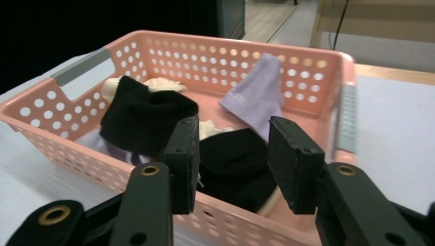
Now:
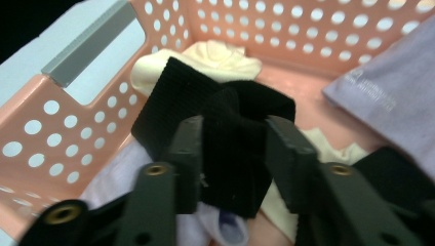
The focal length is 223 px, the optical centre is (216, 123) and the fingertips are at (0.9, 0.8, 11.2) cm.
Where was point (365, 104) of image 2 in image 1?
[236, 105]
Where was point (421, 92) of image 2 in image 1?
[255, 95]
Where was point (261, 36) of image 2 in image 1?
[188, 74]
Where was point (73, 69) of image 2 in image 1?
[68, 77]
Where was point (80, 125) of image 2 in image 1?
[65, 111]
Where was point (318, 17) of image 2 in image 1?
[214, 62]
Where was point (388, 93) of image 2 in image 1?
[245, 98]
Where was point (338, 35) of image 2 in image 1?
[226, 72]
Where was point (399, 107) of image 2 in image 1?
[248, 103]
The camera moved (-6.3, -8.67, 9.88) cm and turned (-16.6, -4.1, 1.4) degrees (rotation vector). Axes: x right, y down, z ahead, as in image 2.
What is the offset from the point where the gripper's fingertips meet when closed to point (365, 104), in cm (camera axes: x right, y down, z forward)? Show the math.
In image 1: (236, 105)
Lens distortion: small
Corrected for the turn = (236, 105) rotated by (16.6, 4.1, -1.4) degrees = (253, 35)
Parallax in x = 253 - 365 = -112 px
Pixels from centre = 253 - 216 = 37 px
Depth = (focal length * move right - pixels from centre * move ahead) / parallax = (223 * (-6.3) - 37 * 9.88) / (-112) = (-1404.9 - 365.56) / (-112) = -1770.46 / (-112) = 15.8 cm
Right of the camera ~ 10.7 cm
Down from the camera ~ -1.4 cm
Offset = (right, down, depth) - fingertips = (10.7, -1.4, 15.8) - (0.9, 0.8, 11.2) = (9.8, -2.2, 4.6) cm
Between the fingers? no
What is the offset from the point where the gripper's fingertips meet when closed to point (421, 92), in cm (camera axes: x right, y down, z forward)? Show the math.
In image 1: (255, 95)
Lens distortion: small
Corrected for the turn = (255, 95) rotated by (16.6, 4.1, -1.4) degrees = (274, 22)
Parallax in x = 274 - 421 = -147 px
Pixels from centre = 274 - 216 = 58 px
Depth = (focal length * move right - pixels from centre * move ahead) / parallax = (223 * (-6.3) - 58 * 9.88) / (-147) = (-1404.9 - 573.04) / (-147) = -1977.94 / (-147) = 13.5 cm
Right of the camera = (x - centre x) * depth / focal length = (421 - 216) * 13.5 / 223 = 12.4 cm
Down from the camera = (y - centre y) * depth / focal length = (92 - 123) * 13.5 / 223 = -1.9 cm
Offset = (right, down, depth) - fingertips = (12.4, -1.9, 13.5) - (0.9, 0.8, 11.2) = (11.5, -2.7, 2.3) cm
Between the fingers? no
